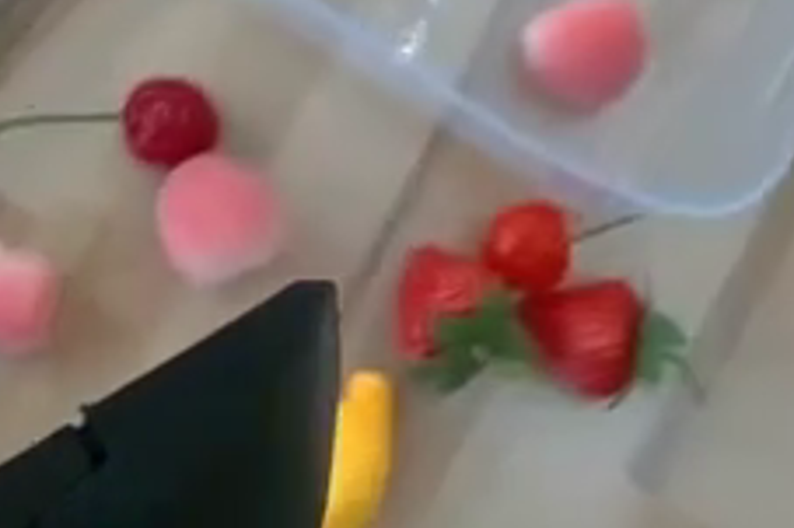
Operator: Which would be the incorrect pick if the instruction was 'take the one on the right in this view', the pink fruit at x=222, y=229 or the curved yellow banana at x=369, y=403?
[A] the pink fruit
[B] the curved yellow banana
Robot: [A] the pink fruit
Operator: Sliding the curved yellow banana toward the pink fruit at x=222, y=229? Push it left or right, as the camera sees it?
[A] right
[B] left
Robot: [B] left
